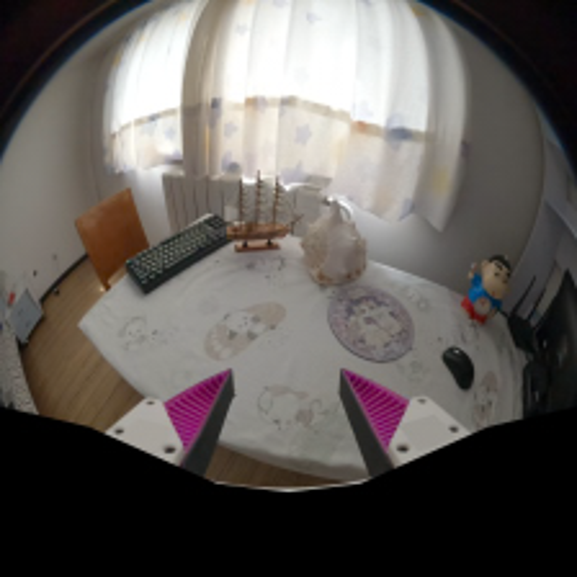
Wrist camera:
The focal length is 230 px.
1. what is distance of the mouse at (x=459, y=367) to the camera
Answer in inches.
approx. 15.2in
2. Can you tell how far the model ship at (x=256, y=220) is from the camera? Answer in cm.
approx. 59.1cm
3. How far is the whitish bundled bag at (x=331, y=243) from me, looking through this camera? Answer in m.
approx. 0.543m
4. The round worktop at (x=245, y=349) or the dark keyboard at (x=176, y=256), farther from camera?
the dark keyboard
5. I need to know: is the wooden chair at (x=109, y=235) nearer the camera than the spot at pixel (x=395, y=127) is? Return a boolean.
false
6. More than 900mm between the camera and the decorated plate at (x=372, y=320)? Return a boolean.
false
